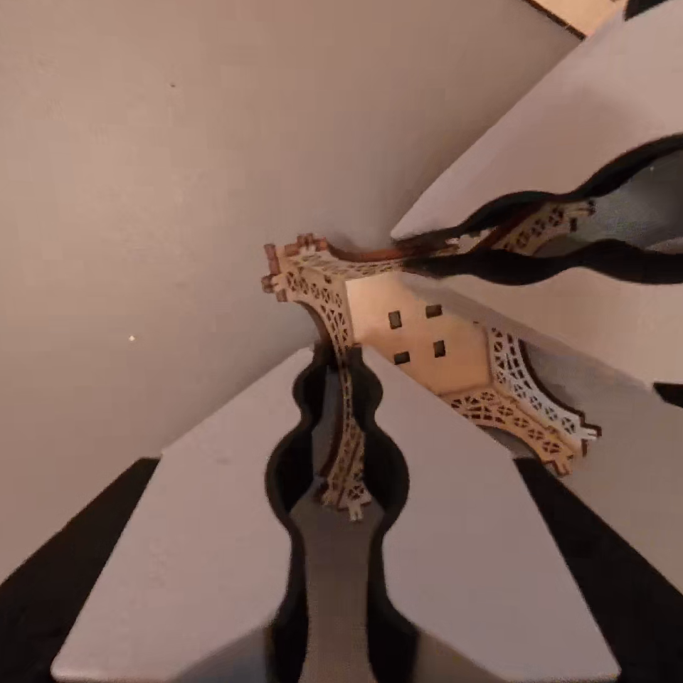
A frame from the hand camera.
Judging by eye, the surface at (654, 408) is 176 mm from the camera.
Judging by eye, the surface at (591, 381) is 172 mm from the camera.
Judging by eye, the grey tabletop at (28, 173) is 142 mm from the camera.
Judging by eye, the surface at (452, 89) is 150 mm from the camera.
Judging by eye, the surface at (277, 62) is 144 mm from the camera.
